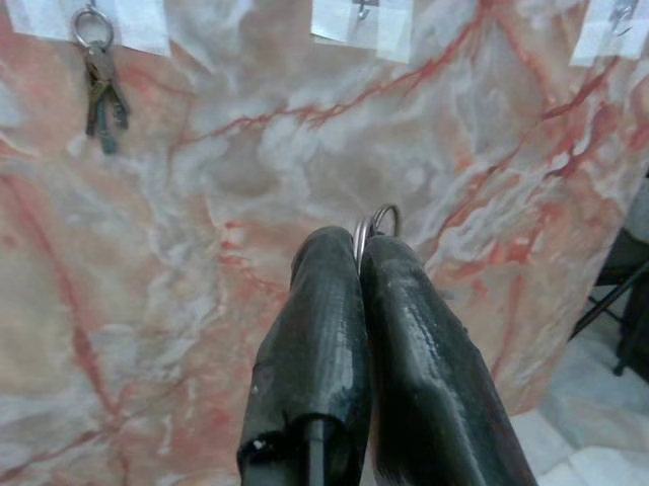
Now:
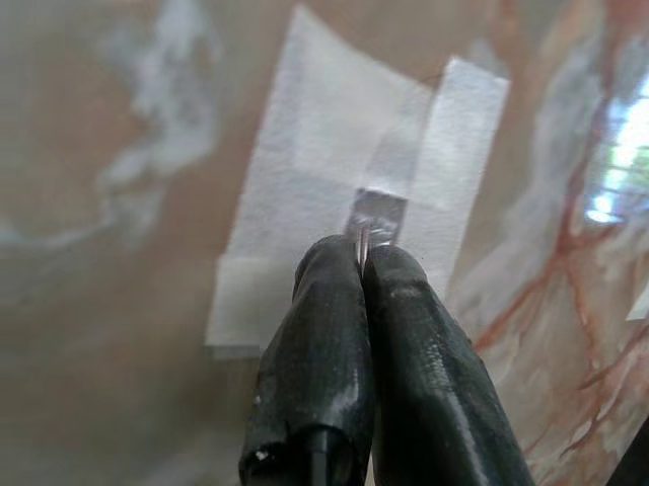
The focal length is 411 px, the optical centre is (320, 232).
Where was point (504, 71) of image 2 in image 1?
out of view
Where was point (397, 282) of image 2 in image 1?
on the gripper
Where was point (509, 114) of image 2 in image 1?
out of view
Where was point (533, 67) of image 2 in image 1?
out of view
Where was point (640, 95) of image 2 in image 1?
out of view
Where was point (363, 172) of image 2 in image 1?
out of view
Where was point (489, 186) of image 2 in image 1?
out of view
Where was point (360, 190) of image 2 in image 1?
out of view
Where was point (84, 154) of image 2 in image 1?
out of view
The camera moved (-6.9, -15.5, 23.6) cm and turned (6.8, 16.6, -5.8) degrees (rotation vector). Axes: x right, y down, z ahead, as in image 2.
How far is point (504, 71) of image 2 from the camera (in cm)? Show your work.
Match in image 1: out of view, so can't triangulate
Depth by eye ~ 13.7 cm
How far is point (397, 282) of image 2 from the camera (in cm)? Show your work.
Match in image 1: it moves with the camera, so can't triangulate
Depth by eye ~ 7.5 cm
